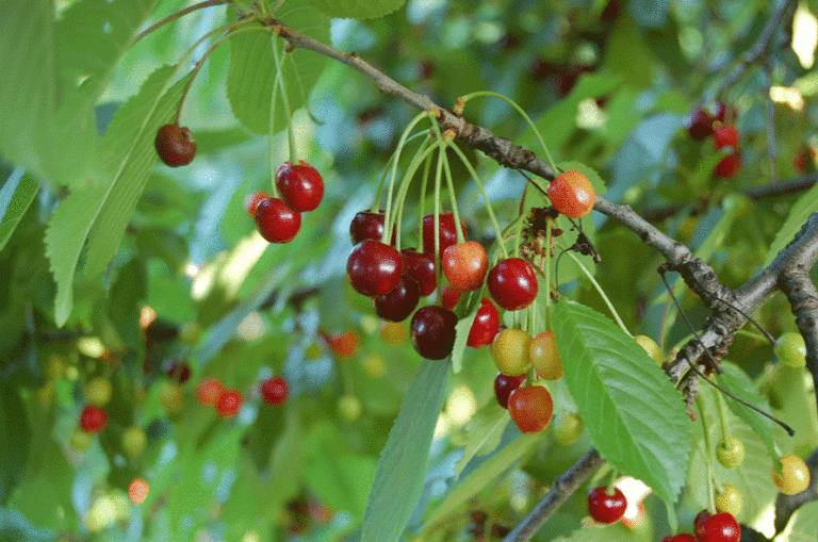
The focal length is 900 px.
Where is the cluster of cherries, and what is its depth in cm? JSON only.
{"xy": [719, 136], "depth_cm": 57.0}
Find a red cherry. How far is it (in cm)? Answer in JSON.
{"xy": [374, 267], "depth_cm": 30.9}
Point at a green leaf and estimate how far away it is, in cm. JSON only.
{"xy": [112, 190], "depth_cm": 32.6}
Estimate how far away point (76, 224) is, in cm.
30.7
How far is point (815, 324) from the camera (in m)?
0.296
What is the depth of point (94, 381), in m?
0.632
